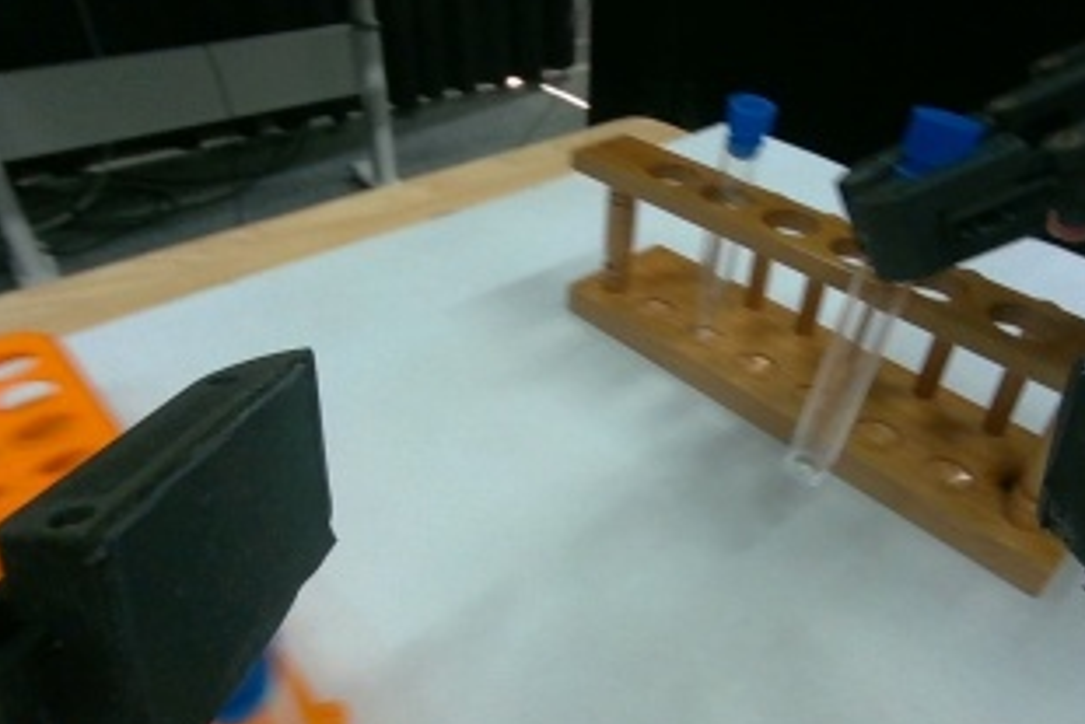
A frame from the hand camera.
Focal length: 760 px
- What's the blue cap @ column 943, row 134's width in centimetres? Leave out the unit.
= 1.5
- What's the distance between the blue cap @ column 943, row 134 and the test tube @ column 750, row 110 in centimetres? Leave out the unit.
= 11.1
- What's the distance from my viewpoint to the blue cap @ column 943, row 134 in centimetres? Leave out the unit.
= 17.7
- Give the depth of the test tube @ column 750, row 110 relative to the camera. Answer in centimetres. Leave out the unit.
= 27.8
